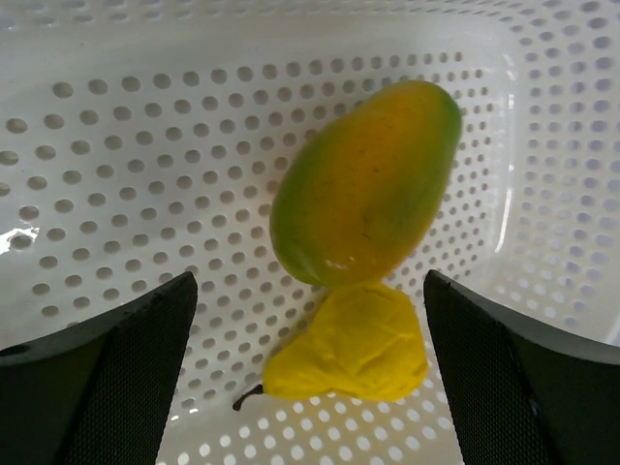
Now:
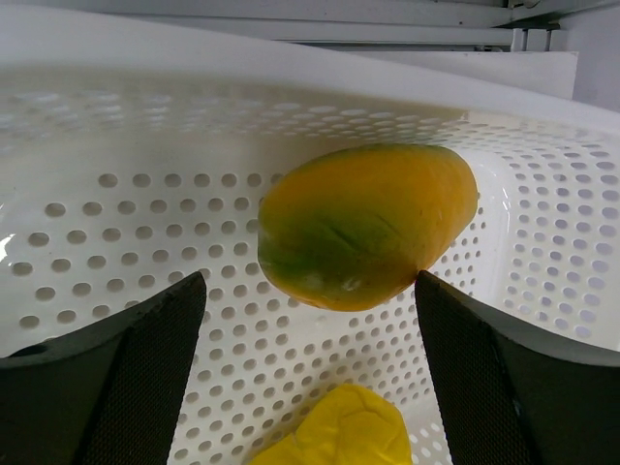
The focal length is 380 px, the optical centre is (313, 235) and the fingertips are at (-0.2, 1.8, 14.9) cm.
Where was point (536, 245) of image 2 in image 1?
[550, 130]
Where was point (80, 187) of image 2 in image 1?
[47, 103]
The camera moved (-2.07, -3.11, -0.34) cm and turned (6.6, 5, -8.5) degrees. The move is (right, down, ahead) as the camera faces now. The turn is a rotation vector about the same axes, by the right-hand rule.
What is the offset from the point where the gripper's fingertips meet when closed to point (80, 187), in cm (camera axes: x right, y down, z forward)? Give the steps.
In image 1: (47, 103)
Lens distortion: small
Without the rotation = (47, 103) rotated by (-6.6, -5, 8.5) degrees = (27, 103)
Parallax in y = 103 - 187 = -84 px
Pixels from centre = 103 - 235 = -132 px
Depth = (focal length * move down - pixels from centre * move ahead) / parallax = (380 * (-3.11) - (-132) * (-0.34)) / (-84) = (-1181.8 - 44.88) / (-84) = -1226.68 / (-84) = 14.6 cm
Right of the camera = (x - centre x) * depth / focal length = (80 - 313) * 14.6 / 380 = -9.0 cm
Down from the camera = (y - centre y) * depth / focal length = (187 - 235) * 14.6 / 380 = -1.8 cm
From the fingertips = (right, down, depth) - fingertips = (-9.0, -1.8, 14.6) - (-0.2, 1.8, 14.9) = (-8.8, -3.6, -0.3) cm
If I closed now, would that point be between the fingertips? no
